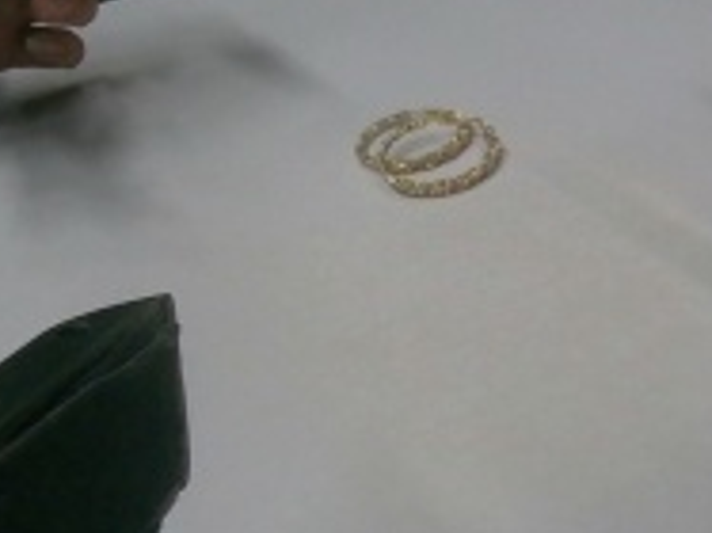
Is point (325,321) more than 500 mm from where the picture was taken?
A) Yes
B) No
B
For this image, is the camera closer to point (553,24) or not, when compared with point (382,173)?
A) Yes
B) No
B
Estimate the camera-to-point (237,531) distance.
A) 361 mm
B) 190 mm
B
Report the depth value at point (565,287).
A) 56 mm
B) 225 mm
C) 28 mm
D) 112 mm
B
